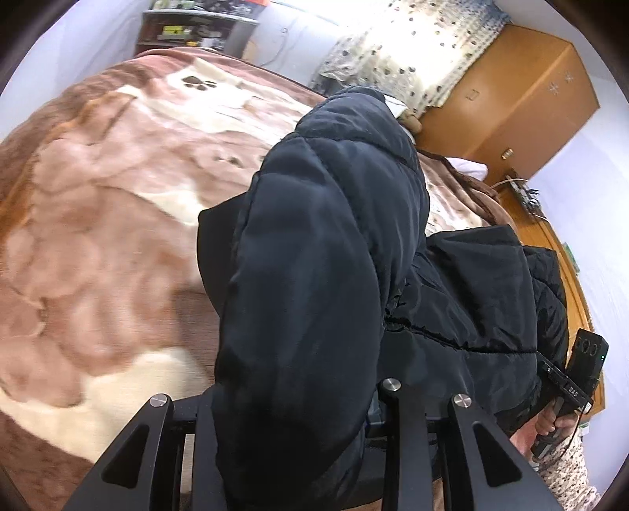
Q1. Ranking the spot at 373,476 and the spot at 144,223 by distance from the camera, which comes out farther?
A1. spot at 144,223

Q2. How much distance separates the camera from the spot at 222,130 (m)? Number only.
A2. 0.407

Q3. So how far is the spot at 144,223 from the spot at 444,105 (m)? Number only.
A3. 1.942

